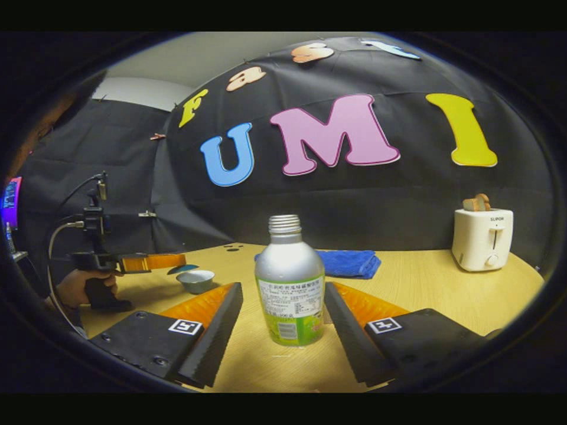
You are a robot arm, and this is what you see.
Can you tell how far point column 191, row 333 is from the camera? 0.062 meters.
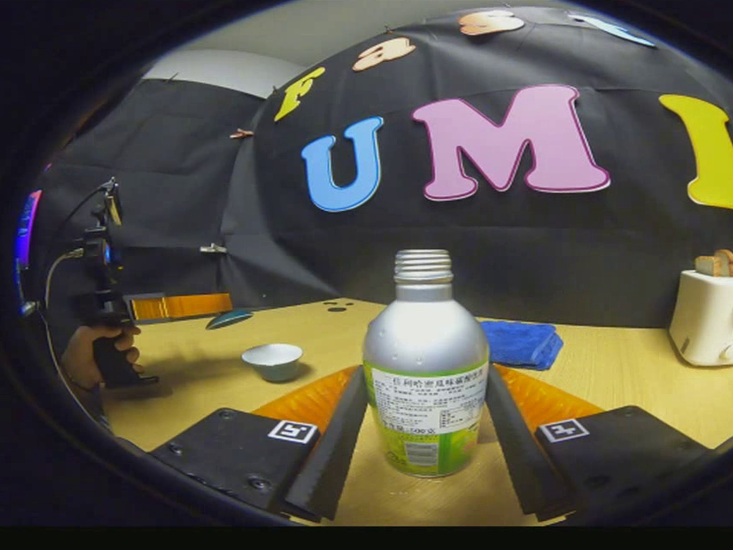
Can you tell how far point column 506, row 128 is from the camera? 0.379 meters.
